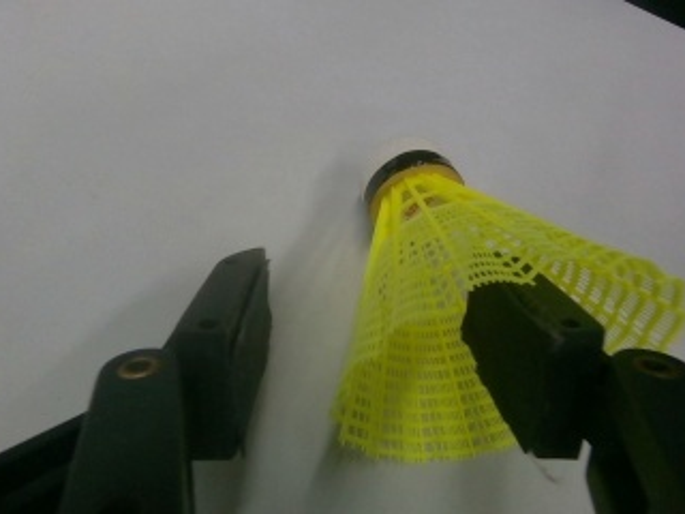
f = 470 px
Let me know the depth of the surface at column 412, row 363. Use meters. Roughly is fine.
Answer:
0.11
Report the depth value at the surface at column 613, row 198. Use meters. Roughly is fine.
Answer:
0.17
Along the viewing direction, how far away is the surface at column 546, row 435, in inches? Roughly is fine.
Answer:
3
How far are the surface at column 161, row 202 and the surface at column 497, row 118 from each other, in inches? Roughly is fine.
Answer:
5
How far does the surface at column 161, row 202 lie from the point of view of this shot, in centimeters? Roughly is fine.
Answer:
13
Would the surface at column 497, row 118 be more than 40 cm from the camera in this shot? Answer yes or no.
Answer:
no
